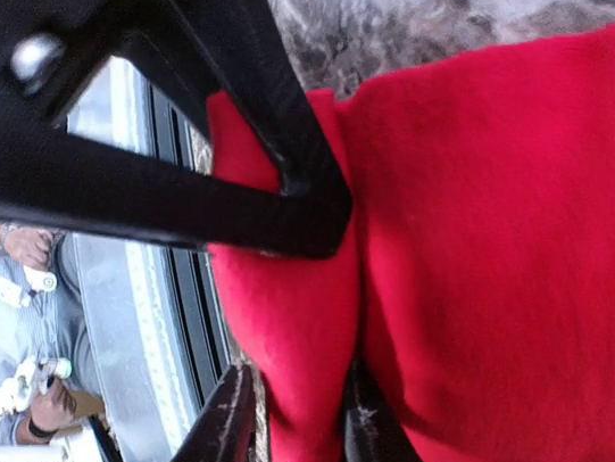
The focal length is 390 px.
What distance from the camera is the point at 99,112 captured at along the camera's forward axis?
30.0 centimetres

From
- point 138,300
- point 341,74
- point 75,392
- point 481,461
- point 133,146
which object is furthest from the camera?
point 75,392

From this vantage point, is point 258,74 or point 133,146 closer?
point 258,74

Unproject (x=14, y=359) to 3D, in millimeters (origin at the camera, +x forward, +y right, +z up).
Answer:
(698, -686, -295)

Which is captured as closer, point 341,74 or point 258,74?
point 258,74

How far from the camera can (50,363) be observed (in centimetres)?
71.6

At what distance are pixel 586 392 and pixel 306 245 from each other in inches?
2.14

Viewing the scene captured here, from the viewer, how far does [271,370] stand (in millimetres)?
69

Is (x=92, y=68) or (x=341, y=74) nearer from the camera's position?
(x=92, y=68)

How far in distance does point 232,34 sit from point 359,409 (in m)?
0.065

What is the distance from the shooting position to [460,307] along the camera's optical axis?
6.3 cm

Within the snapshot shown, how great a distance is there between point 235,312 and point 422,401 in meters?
0.041

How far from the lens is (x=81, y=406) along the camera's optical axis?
753mm

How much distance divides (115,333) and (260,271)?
0.318 metres

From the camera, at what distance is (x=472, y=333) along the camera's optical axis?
0.062 meters

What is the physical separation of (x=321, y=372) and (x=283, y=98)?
0.165 feet

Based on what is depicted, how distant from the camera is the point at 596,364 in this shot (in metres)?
0.045

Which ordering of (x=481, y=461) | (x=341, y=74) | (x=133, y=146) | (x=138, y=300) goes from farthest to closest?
1. (x=138, y=300)
2. (x=133, y=146)
3. (x=341, y=74)
4. (x=481, y=461)

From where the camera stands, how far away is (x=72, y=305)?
0.733 metres

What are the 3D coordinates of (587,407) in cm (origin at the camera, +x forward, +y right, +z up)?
(4.5, 4.3, -2.7)

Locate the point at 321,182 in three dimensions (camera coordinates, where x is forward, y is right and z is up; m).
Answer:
(0.072, 0.003, 0.009)

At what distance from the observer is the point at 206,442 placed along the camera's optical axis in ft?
0.166
